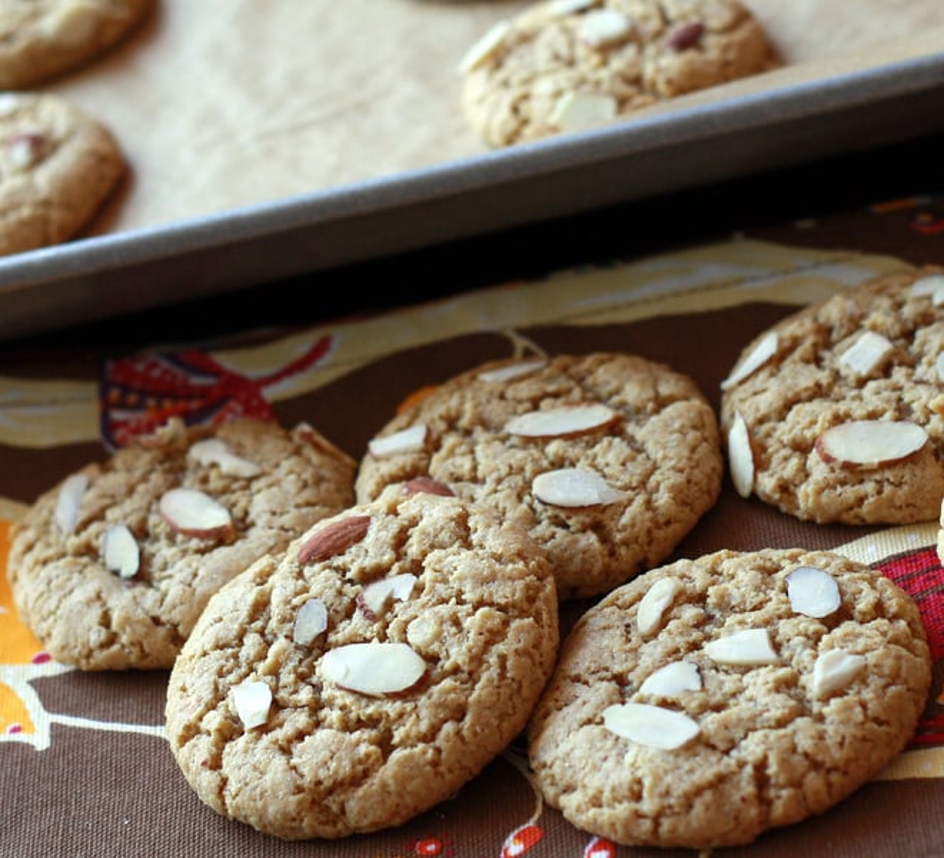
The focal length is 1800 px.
(1) Distance from camera to the sliced almond seen at [870, 442]: does it exceed 700mm?
Solution: no
(2) distance from camera to the white almond sliver seen at [561, 421]? Reply in plain English.
Solution: 340mm.
(3) What distance separates the sliced almond seen at [870, 442] from the white almond sliver seen at [561, 421]? Reply in plain English.
Solution: About 58mm apart.
(4) Given point [195, 705] and point [346, 363], return the one closer to the camera. Reply in plain English.
Solution: It's point [195, 705].
(5) Farther one, point [183, 339] or the cookie seen at [728, 698]? Reply in plain English.
Solution: The more distant is point [183, 339].
(6) What's the camera's distance to point [863, 658]? Reply in plain English.
Solution: Its depth is about 287mm.
